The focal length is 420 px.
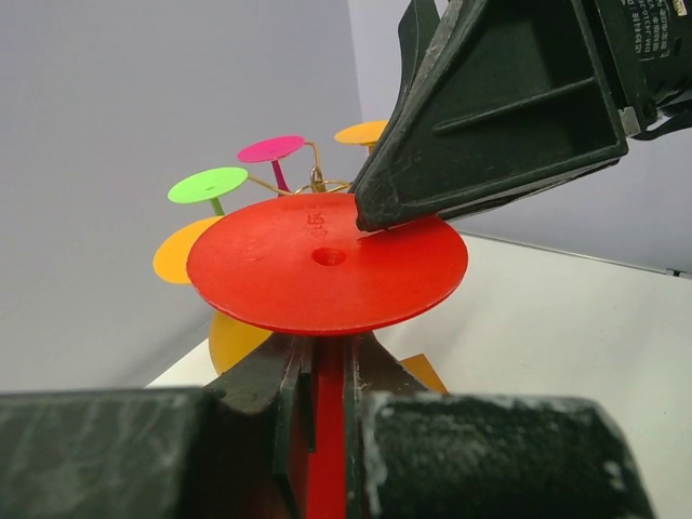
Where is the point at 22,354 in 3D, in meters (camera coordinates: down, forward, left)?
(0.119, 0.551, 0.433)

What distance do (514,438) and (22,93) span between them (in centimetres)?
62.8

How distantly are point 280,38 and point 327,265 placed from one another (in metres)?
0.758

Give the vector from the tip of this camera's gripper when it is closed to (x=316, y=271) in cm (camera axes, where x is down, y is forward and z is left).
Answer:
(-1.4, -4.2, 0.4)

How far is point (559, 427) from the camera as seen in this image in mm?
32

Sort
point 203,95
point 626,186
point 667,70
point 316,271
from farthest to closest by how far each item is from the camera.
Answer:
point 626,186 > point 203,95 > point 667,70 > point 316,271

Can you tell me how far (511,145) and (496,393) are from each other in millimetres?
493

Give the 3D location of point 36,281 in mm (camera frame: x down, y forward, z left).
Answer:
(23, 541, 407)

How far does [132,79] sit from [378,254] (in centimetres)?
60.0

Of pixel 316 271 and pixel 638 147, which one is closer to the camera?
pixel 316 271

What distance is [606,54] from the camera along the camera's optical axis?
13.4cm

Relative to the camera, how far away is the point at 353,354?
3.74 inches

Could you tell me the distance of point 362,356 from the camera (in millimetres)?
93

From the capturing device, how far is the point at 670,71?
0.512 feet

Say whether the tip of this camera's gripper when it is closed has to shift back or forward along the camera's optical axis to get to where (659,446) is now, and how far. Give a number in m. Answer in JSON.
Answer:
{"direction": "forward", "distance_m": 0.318}

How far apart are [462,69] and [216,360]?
0.311 metres

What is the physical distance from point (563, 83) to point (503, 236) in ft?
2.748

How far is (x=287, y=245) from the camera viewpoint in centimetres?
11.8

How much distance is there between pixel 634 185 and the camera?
2.366 ft

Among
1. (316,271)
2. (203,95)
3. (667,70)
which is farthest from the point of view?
(203,95)

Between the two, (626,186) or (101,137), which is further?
(626,186)

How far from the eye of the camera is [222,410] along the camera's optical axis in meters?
0.038

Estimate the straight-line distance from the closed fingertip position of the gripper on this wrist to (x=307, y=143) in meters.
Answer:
0.341

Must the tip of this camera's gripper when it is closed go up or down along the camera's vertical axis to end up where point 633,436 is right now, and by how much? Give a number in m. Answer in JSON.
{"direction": "down", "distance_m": 0.182}

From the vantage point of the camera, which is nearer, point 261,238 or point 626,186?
point 261,238

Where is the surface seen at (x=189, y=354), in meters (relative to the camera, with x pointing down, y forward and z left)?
(0.153, 0.711, 0.271)

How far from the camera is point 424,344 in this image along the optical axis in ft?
2.126
